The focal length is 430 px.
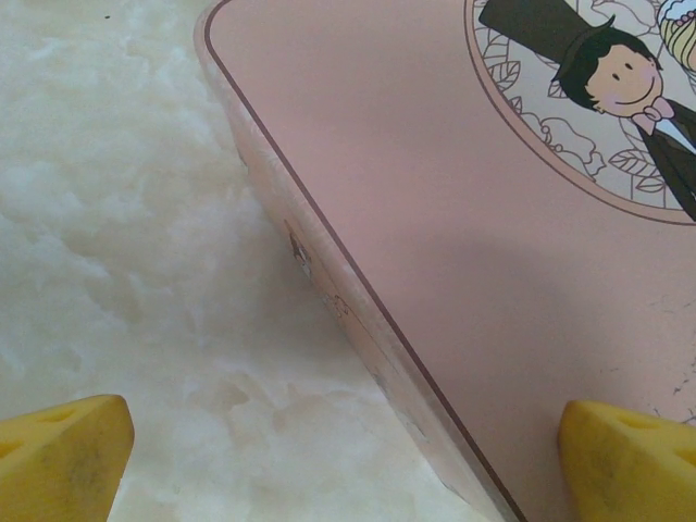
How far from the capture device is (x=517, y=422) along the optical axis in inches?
3.70

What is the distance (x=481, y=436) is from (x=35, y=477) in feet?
0.273

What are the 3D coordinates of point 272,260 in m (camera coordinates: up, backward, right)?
(0.002, -0.189, -0.030)

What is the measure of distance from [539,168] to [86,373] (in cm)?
18.0

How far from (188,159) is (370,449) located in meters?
0.151

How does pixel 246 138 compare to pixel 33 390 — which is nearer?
pixel 246 138

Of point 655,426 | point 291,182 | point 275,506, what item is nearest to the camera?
point 655,426

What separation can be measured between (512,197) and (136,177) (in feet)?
0.538

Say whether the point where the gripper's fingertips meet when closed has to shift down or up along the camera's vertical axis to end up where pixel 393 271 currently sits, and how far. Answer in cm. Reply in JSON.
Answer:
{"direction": "up", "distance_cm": 3.3}

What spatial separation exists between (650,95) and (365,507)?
0.169 m

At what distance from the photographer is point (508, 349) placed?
98mm

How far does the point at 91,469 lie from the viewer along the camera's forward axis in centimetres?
8.2

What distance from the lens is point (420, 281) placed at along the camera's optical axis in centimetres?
10.1

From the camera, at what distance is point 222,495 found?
6.43 inches

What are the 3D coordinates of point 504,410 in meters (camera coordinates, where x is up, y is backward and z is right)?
(-0.032, -0.095, 0.036)

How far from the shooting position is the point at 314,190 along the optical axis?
10.3 centimetres

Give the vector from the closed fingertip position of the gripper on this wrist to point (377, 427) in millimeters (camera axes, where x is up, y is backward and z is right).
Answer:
(-32, -80, 14)

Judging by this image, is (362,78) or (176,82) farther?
(176,82)

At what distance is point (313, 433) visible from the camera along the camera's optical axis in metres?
0.172

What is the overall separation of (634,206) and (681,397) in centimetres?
4.8

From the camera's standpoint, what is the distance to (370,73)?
11.4cm

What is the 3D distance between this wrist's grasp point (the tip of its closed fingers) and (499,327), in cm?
4.1

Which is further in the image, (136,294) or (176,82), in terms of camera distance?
(176,82)

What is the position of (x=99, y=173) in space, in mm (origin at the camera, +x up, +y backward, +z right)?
(42, -194, -110)

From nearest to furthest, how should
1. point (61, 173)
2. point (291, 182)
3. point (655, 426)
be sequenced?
point (655, 426)
point (291, 182)
point (61, 173)

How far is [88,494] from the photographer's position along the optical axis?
81 mm

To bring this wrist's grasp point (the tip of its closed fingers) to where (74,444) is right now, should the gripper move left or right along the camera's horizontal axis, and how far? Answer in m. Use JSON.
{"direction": "left", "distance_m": 0.049}
